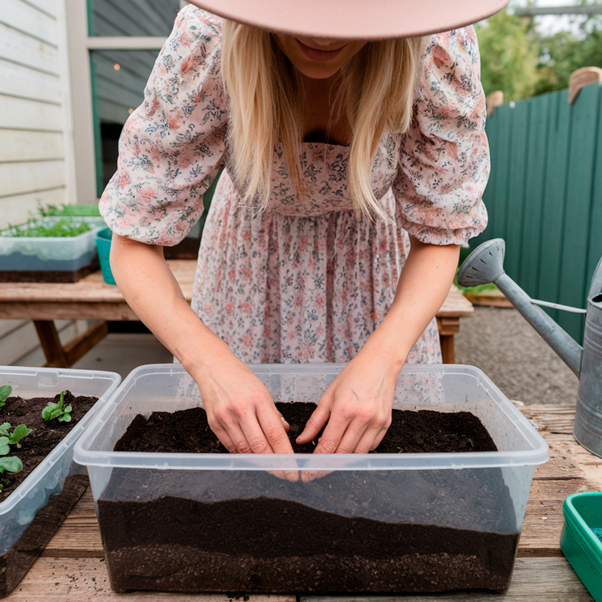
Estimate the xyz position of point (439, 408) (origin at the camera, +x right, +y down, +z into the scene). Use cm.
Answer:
(25, 19, 96)

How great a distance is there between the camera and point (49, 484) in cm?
74

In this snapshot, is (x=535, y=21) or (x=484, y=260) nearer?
(x=484, y=260)

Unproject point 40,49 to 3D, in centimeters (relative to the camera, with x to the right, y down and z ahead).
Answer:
(-144, -139, 299)

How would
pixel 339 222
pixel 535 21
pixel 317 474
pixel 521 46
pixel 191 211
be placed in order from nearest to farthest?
1. pixel 317 474
2. pixel 191 211
3. pixel 339 222
4. pixel 521 46
5. pixel 535 21

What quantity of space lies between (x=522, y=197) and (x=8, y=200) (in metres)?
3.71

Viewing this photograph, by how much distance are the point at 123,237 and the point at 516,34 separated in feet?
38.8

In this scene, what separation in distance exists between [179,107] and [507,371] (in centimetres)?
312

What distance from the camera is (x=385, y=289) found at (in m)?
1.25

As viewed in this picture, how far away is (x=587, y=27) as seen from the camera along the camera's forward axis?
42.6 ft

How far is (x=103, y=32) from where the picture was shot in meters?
3.40

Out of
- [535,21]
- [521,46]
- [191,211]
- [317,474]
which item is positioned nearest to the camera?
[317,474]

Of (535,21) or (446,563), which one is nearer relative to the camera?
(446,563)

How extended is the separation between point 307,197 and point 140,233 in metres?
0.34

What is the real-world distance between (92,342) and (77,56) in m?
1.80

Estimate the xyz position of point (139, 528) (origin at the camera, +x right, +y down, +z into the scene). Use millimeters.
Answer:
(-196, 275, 656)

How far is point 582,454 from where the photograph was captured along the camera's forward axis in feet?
3.13

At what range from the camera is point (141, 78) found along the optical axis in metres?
3.58

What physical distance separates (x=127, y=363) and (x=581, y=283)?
2.87m

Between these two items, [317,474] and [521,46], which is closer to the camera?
[317,474]

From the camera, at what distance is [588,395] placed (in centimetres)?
95

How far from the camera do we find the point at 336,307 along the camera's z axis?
128cm

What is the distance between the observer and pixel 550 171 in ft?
12.6
